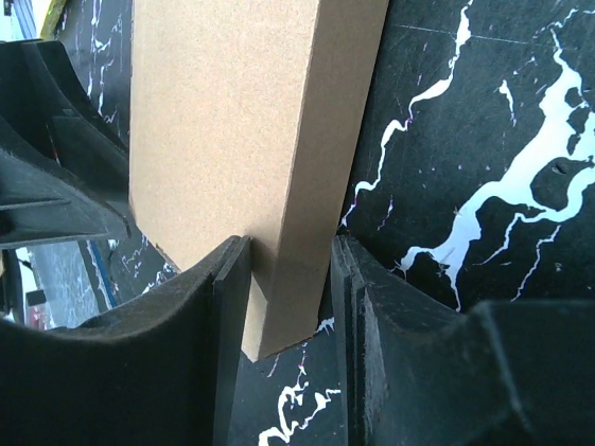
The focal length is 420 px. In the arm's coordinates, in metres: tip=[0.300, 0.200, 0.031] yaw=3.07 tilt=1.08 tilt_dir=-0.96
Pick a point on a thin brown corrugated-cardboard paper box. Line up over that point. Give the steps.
Thin brown corrugated-cardboard paper box: pixel (257, 32)
Spot straight below the gripper: (291, 242)
Error right in the image: about -0.001 m
Error up in the image: about 0.070 m
Image right, in the arm's axes = (cos(yaw), sin(yaw)) = (cos(3.07), sin(3.07)) = (-0.997, 0.072)
Image up, in the arm's axes = (-sin(yaw), cos(yaw)) = (-0.072, -0.997)
Move = error right * image right + error up * image up = -0.001 * (-0.997, 0.072) + 0.070 * (-0.072, -0.997) = (-0.004, -0.070) m
Goal = tip + move = (0.300, 0.200) + (-0.004, -0.070) = (0.296, 0.130) m
Length of the move = sqrt((-0.004)^2 + (-0.070)^2) = 0.070 m
Already lined up (within 0.02 m)? 0.070 >= 0.02, so no
